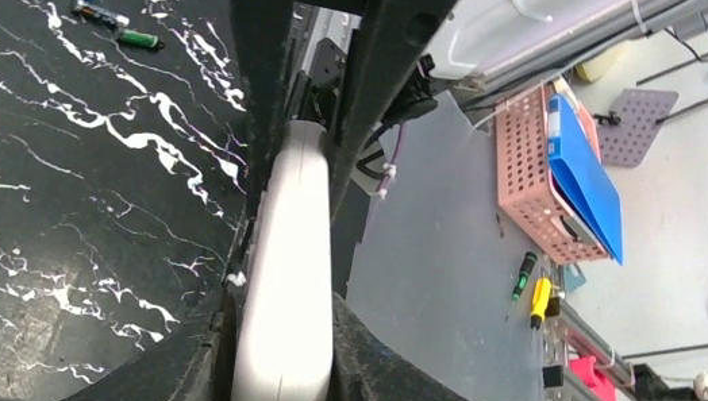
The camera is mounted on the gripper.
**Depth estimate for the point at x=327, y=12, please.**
Roughly 69.9 cm.

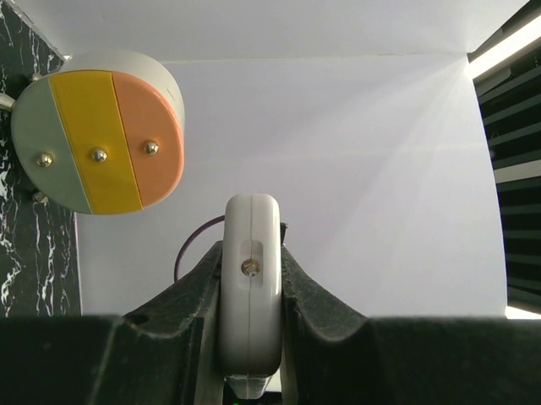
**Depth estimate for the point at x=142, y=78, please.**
Roughly 50.5 cm.

